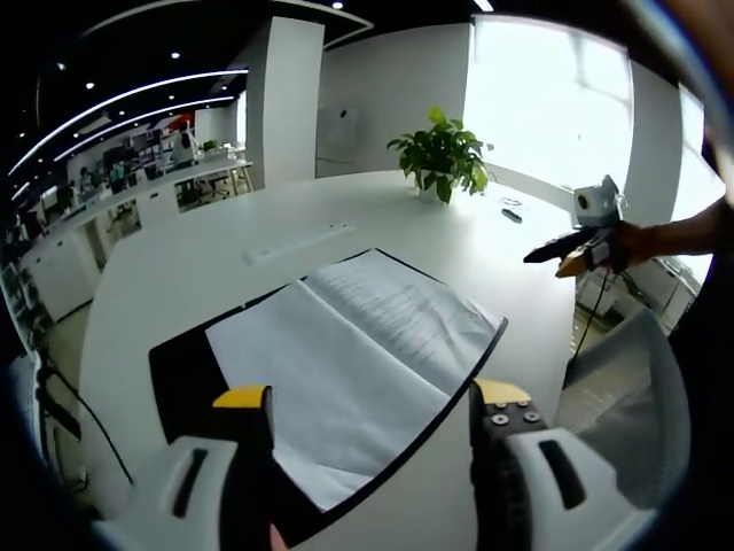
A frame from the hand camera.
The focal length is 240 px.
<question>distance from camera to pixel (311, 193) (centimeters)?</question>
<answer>91.1cm</answer>
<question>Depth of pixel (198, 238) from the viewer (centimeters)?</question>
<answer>55.2cm</answer>
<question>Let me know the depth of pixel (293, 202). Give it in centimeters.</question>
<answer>80.2cm</answer>
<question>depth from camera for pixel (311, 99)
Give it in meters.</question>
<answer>2.309m</answer>
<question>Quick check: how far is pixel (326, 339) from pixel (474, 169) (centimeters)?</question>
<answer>85.0cm</answer>
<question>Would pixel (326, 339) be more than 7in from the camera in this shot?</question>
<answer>yes</answer>
